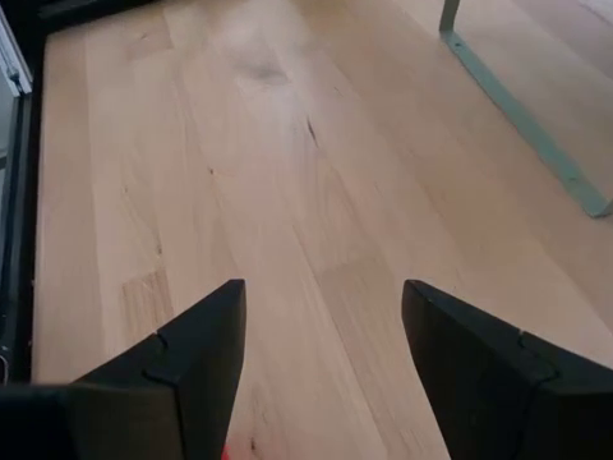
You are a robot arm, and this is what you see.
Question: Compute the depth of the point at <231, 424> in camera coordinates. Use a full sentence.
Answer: Looking through the camera, the point at <231, 424> is about 8.7 inches away.

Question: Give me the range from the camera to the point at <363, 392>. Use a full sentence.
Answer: The distance between the lens and the point at <363, 392> is 8.8 inches.

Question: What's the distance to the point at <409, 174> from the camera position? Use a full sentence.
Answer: In camera coordinates, the point at <409, 174> has a depth of 12.0 inches.

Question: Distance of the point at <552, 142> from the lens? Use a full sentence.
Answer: From where the picture was taken, the point at <552, 142> is about 12.1 inches away.

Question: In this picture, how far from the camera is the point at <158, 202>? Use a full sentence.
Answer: The camera is separated from the point at <158, 202> by 12.3 inches.

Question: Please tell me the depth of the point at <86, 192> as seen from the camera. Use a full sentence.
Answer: In camera coordinates, the point at <86, 192> has a depth of 12.9 inches.

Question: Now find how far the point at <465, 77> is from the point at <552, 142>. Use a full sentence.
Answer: The point at <465, 77> lies at a distance from the point at <552, 142> of about 3.7 inches.

